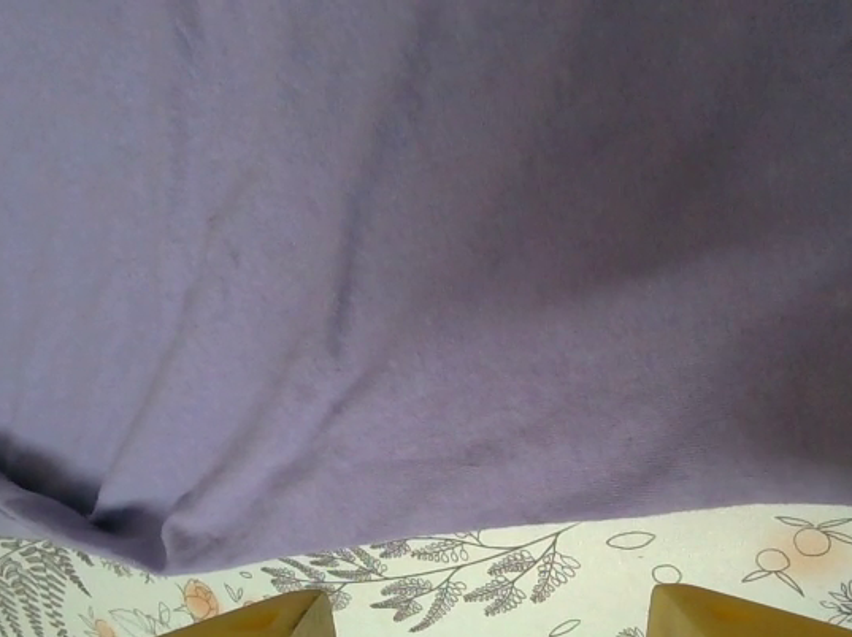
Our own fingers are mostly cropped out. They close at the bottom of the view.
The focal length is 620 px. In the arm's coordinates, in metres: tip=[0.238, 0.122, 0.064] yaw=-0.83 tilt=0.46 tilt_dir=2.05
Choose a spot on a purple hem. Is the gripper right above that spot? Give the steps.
Purple hem: at (479, 476)
Spot straight below the gripper: (591, 468)
Error right in the image ≈ -0.028 m
Error up in the image ≈ -0.007 m
Image right, in the arm's axes = (cos(yaw), sin(yaw)) = (cos(-0.83), sin(-0.83)) = (0.675, -0.738)
Image up, in the arm's axes = (-sin(yaw), cos(yaw)) = (0.738, 0.675)
Move = error right × image right + error up × image up = -0.028 × (0.675, -0.738) + (-0.007) × (0.738, 0.675) = (-0.024, 0.016) m
Goal = tip + move = (0.238, 0.122) + (-0.024, 0.016) = (0.214, 0.138) m
Length of the move = √((-0.024)² + 0.016²) = 0.029 m
Lined up (within 0.02 m)? 0.029 ≥ 0.02, so no
